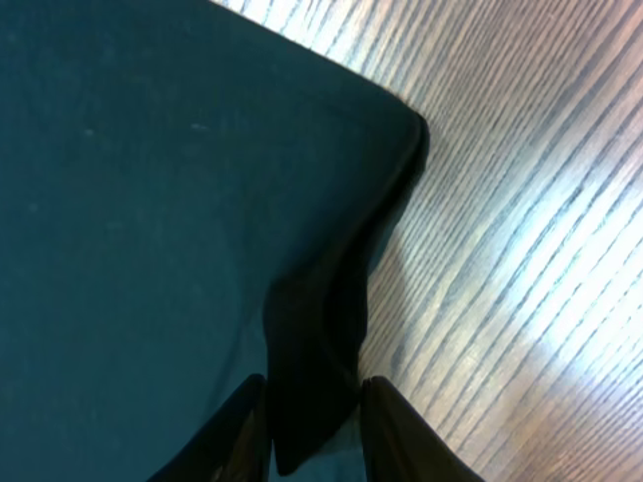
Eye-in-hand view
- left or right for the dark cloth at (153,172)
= left
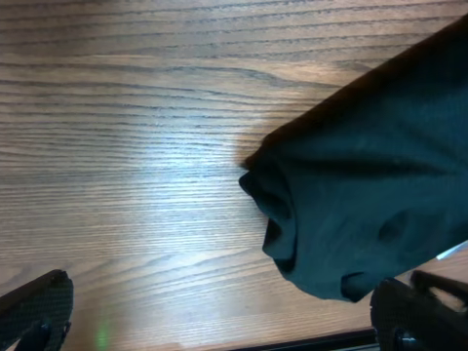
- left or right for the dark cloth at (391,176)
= right
